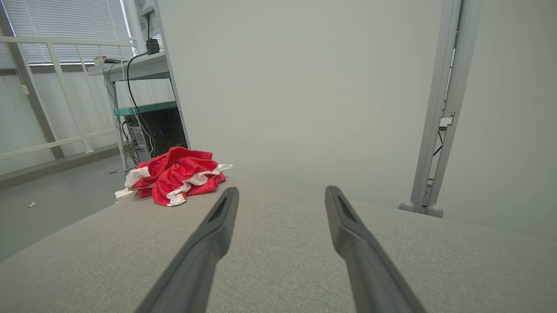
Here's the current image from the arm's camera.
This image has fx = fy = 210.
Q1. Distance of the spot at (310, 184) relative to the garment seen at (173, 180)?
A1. ~478 millimetres.

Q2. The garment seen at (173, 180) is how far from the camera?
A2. ~471 millimetres.

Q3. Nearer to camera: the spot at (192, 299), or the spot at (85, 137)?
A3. The spot at (192, 299).

